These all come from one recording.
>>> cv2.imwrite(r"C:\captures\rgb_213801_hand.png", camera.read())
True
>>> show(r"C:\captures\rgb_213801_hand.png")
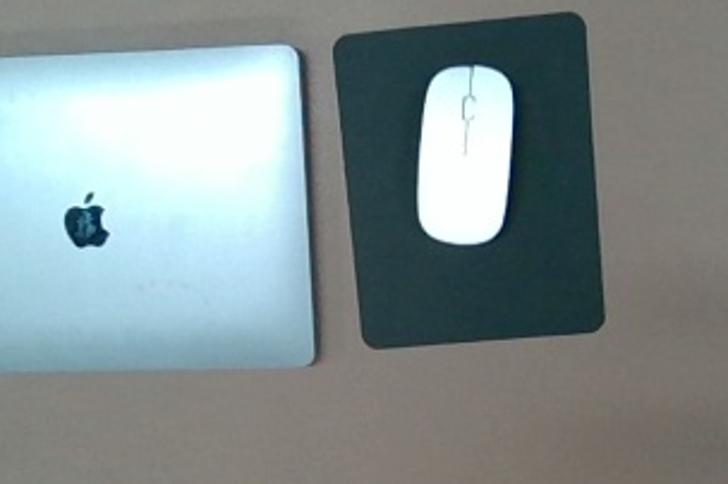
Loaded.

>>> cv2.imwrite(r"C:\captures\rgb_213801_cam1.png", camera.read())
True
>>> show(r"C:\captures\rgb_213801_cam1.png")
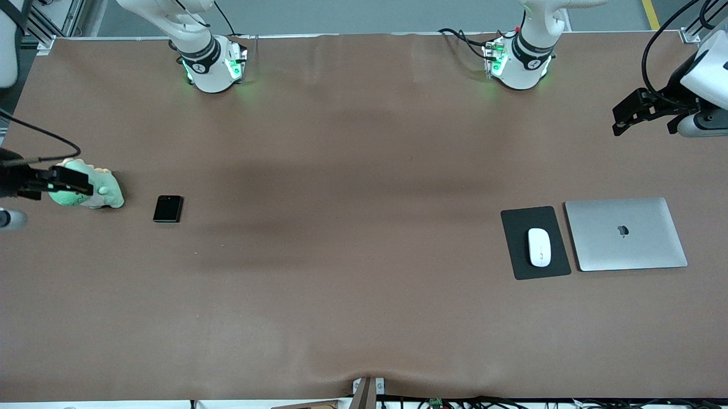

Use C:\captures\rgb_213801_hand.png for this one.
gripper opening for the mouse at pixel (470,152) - 0.059 meters
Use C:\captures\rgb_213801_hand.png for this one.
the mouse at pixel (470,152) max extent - 0.114 meters
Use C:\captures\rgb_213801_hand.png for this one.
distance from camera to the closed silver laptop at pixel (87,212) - 0.625 meters
